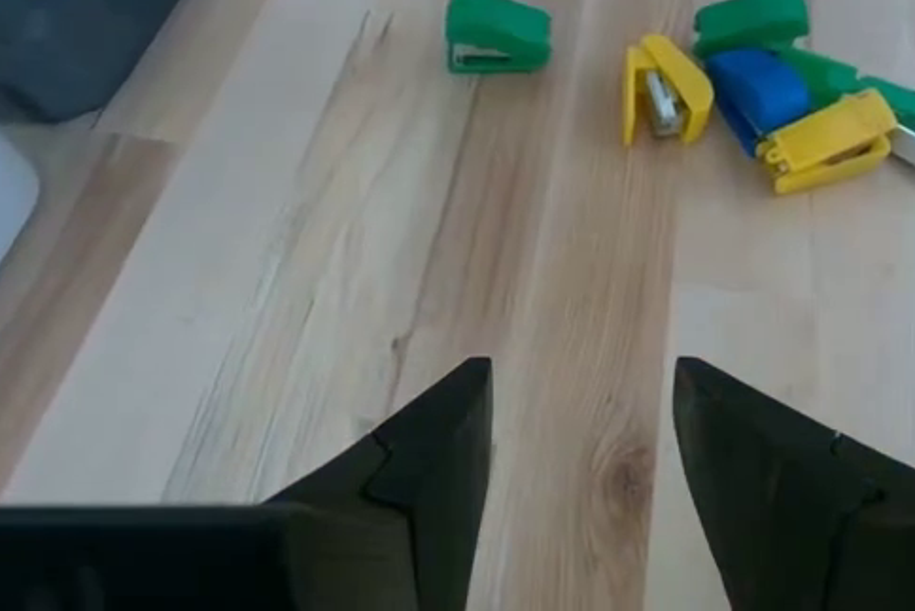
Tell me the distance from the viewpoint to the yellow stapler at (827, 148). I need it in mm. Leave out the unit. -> 190
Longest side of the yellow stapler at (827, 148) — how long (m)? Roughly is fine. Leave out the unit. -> 0.04
